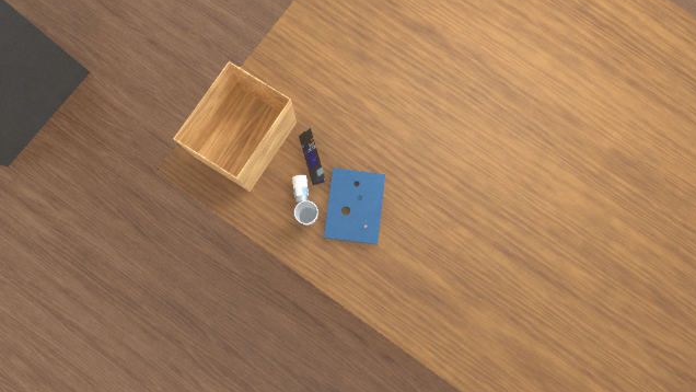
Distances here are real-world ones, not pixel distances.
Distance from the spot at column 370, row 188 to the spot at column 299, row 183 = 167 mm
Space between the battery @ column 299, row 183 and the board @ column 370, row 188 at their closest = 44 mm
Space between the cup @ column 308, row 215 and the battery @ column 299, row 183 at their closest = 8 mm
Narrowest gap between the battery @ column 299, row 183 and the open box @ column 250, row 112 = 69 mm
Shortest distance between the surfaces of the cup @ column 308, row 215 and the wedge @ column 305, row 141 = 53 mm
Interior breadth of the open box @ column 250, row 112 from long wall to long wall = 154 mm
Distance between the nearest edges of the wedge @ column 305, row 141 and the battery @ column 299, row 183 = 13 mm
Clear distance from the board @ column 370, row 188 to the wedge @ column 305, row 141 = 13 mm
